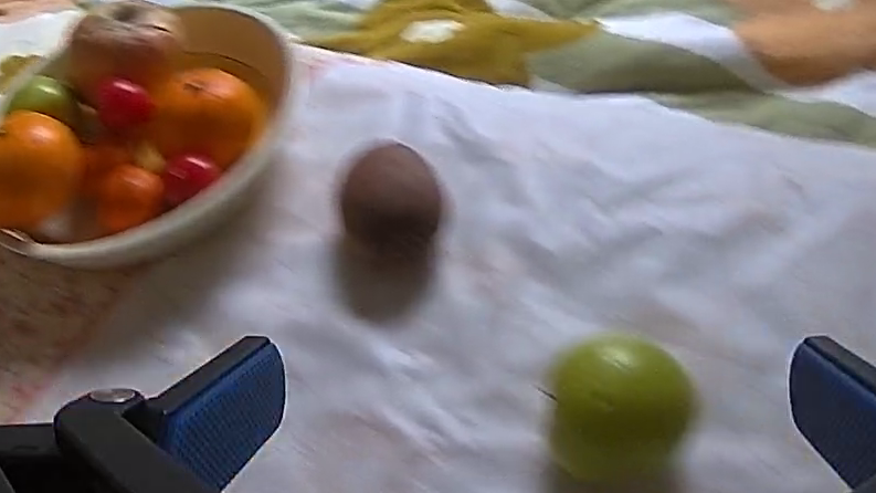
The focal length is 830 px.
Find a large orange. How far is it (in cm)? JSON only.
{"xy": [32, 163], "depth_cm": 33.4}
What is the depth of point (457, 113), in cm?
43.3
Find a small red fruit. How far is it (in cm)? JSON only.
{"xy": [186, 172], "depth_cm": 35.9}
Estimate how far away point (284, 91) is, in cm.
41.5
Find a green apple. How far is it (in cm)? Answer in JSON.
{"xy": [628, 401], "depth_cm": 26.3}
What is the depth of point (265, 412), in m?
0.116
